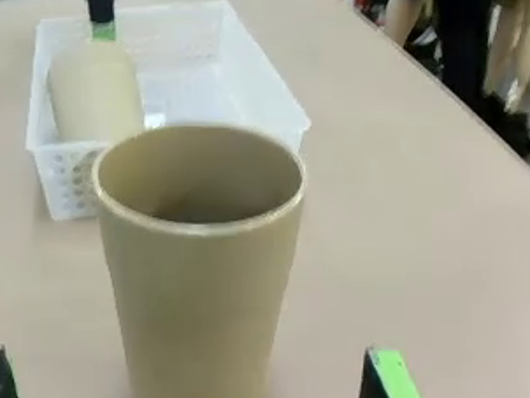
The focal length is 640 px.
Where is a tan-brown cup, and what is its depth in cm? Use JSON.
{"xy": [199, 199], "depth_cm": 30.3}
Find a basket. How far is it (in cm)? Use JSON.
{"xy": [202, 65], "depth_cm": 73.6}
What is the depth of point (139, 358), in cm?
27.6
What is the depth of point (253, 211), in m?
0.292
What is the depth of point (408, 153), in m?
0.582
